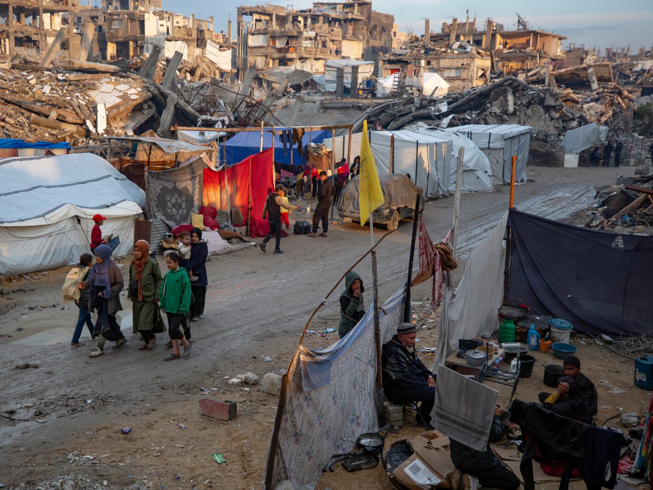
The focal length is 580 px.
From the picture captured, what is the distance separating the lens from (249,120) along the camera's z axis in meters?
27.9

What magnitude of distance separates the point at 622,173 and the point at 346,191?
705 inches

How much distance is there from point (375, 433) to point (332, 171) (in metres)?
13.4

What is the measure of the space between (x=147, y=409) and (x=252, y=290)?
464 cm

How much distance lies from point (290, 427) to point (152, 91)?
89.4 feet

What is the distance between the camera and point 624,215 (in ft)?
48.8

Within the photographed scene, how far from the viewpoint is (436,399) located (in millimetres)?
4627

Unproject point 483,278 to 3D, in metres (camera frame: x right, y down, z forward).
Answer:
(2.24, 0.48, 8.27)

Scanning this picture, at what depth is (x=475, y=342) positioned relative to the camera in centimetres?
743

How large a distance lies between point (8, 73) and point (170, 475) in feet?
90.7

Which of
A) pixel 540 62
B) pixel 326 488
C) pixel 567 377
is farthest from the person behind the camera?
pixel 540 62

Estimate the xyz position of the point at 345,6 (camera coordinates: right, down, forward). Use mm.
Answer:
(2397, -29681, 72342)

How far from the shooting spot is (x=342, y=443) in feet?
16.5

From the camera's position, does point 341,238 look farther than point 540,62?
No

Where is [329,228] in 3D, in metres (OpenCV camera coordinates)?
(0.07, -0.44, 15.99)

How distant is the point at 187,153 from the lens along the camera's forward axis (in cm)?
1594

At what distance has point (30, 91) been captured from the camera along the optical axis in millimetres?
25206

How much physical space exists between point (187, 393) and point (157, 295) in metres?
1.45

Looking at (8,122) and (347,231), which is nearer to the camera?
(347,231)

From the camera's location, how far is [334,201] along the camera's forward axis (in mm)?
18426

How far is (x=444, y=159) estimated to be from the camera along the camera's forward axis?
2084 cm

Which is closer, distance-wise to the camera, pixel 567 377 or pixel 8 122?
pixel 567 377

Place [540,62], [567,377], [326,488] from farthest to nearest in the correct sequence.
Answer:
[540,62] → [567,377] → [326,488]
